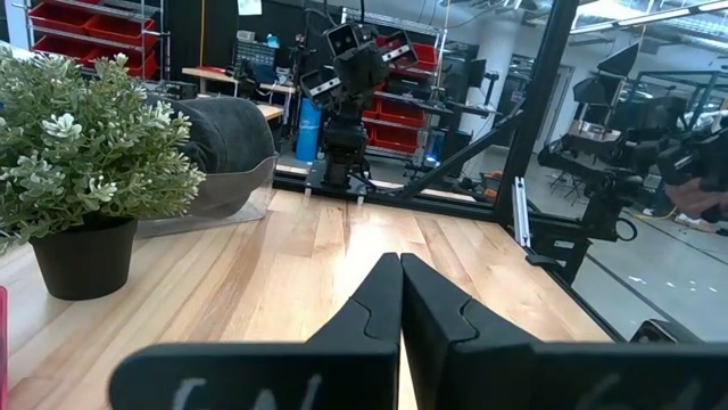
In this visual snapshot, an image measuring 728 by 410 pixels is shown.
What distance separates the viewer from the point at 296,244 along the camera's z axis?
547 mm

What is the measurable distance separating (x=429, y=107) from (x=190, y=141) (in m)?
4.324

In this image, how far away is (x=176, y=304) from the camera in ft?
1.215

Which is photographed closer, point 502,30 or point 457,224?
point 457,224

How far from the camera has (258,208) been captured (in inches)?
24.15

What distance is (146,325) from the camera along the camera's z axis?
1.107ft

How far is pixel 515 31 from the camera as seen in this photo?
4.308 metres

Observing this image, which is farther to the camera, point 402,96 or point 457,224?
point 402,96

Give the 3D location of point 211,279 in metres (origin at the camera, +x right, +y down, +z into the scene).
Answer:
(-0.180, 0.082, 0.423)

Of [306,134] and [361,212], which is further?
[306,134]

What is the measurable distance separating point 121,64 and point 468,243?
0.567 m

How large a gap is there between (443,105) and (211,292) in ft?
14.920

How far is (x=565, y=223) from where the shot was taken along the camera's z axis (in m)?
0.835

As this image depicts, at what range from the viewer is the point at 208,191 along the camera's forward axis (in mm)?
514

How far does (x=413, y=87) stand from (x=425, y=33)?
652 millimetres

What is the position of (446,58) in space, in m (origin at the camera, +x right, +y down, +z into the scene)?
(0.988, -1.864, 4.566)

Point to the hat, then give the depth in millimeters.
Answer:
(222, 131), 541 millimeters

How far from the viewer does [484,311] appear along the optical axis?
0.070m
